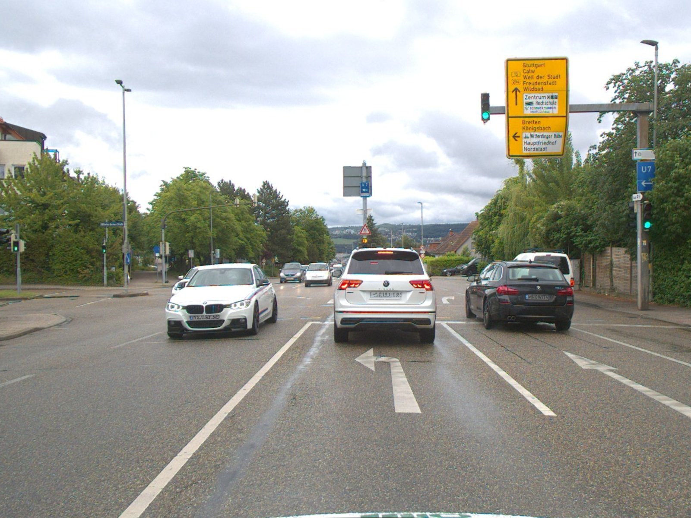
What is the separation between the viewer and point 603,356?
1081cm

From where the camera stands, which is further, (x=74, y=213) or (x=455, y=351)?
(x=74, y=213)

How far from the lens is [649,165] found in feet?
70.1

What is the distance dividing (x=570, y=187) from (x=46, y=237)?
3386 centimetres

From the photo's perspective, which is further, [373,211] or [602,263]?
[373,211]

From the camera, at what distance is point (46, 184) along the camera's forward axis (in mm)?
48158

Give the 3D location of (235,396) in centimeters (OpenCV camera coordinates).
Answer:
(-120, 143, 769)

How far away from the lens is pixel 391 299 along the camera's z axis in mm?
11631

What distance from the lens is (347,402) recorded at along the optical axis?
7.17 metres

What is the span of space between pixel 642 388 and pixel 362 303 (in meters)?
4.90

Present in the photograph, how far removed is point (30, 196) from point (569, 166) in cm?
3379

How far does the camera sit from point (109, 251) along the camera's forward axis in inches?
1911

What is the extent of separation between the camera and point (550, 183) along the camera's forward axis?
34877mm

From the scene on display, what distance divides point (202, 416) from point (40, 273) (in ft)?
146

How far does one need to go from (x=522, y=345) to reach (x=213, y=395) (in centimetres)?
631

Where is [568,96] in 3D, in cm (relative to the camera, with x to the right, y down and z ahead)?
(699, -486, 2156)

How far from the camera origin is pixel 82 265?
157 feet

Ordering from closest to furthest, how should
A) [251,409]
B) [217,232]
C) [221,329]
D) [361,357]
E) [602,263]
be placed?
[251,409]
[361,357]
[221,329]
[602,263]
[217,232]

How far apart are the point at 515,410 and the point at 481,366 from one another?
2.85 metres

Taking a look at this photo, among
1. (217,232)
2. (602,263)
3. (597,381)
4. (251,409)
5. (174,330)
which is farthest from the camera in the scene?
(217,232)

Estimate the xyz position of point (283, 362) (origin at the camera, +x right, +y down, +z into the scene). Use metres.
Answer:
(-0.90, 1.44, 10.22)

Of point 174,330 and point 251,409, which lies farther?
point 174,330

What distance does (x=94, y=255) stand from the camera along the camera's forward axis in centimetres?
4851
